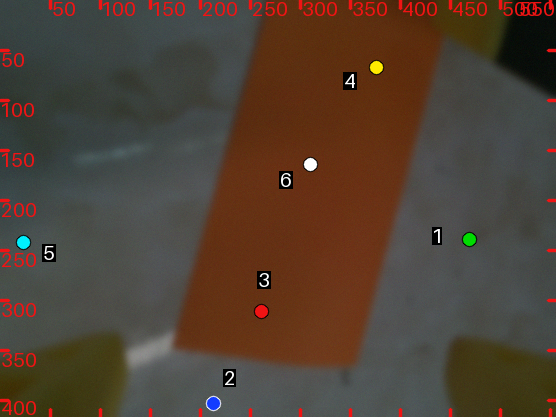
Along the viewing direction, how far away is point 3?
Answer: 18.2cm
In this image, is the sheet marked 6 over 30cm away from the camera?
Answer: no
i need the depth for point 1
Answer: 25.9cm
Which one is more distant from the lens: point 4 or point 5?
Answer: point 4
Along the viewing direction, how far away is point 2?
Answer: 17.5cm
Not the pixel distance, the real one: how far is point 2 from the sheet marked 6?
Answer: 11.4cm
